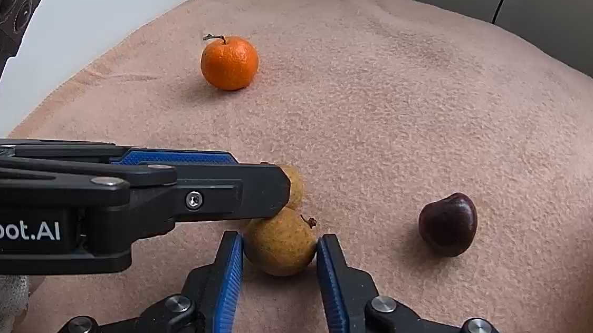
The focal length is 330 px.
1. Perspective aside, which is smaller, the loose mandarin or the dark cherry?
the dark cherry
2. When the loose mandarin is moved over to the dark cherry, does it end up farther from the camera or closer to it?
closer
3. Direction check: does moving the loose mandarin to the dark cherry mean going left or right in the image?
right
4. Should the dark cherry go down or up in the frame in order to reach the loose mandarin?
up
